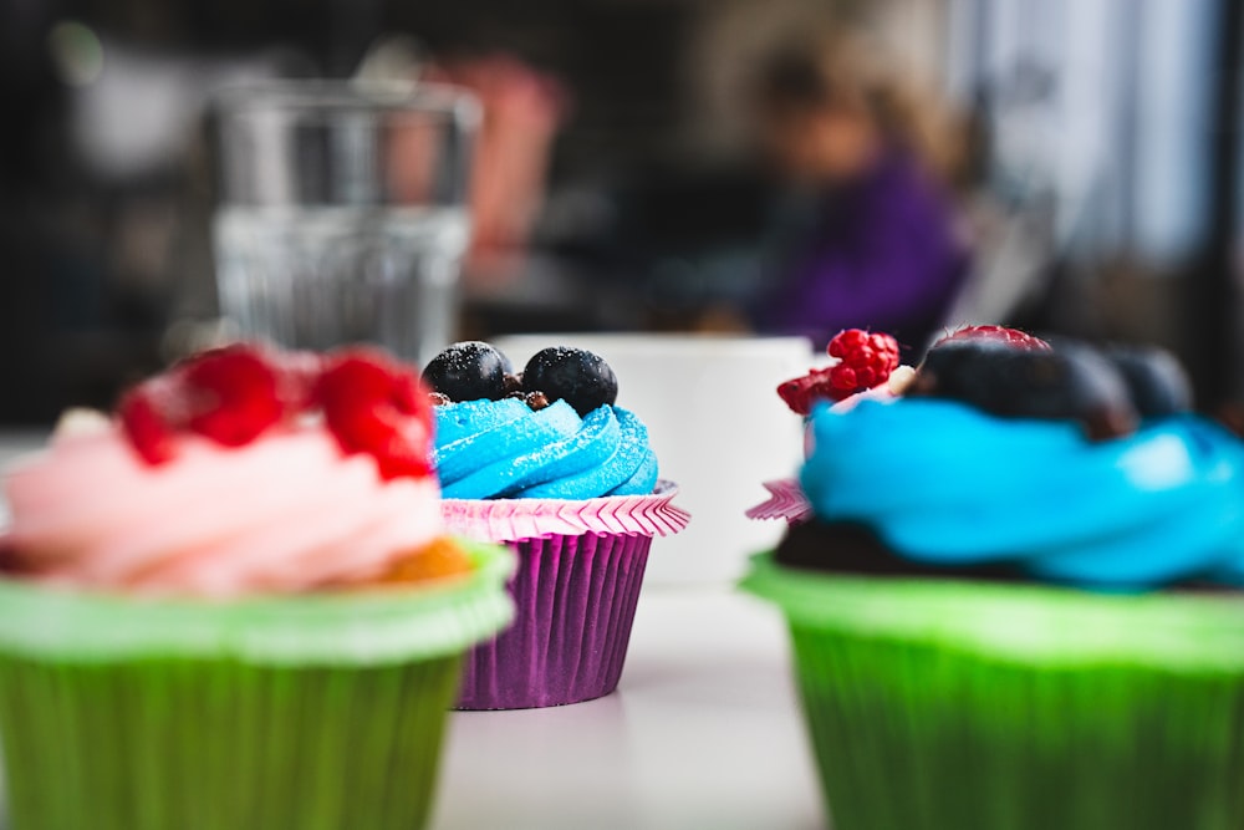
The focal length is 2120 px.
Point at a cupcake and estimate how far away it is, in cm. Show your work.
Pixel: (550, 514)
Endpoints: (530, 360), (575, 701)
Size in the image = √((575 − 530)² + (701 − 360)²) = 344 px
True size ≈ 7.9 cm
Depth = focal length × true size ÷ size in the image = 2120 × 7.9 ÷ 344 = 48.7 cm
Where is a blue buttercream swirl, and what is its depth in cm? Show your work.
Pixel: (540, 451)
Endpoints: (436, 446), (654, 456)
Size in the image = √((654 − 436)² + (456 − 446)²) = 218 px
True size ≈ 4.9 cm
Depth = focal length × true size ÷ size in the image = 2120 × 4.9 ÷ 218 = 47.7 cm
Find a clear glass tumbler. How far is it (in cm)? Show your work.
Pixel: (342, 213)
Endpoints: (332, 81), (352, 340)
Size in the image = √((352 − 332)² + (340 − 81)²) = 260 px
True size ≈ 9.4 cm
Depth = focal length × true size ÷ size in the image = 2120 × 9.4 ÷ 260 = 76.6 cm
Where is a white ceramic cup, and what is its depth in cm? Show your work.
Pixel: (703, 433)
Endpoints: (658, 336), (755, 550)
Size in the image = √((755 − 658)² + (550 − 336)²) = 235 px
True size ≈ 6.5 cm
Depth = focal length × true size ÷ size in the image = 2120 × 6.5 ÷ 235 = 58.6 cm
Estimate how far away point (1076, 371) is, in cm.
38.1
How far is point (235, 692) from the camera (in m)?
0.371
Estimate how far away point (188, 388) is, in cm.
37.7
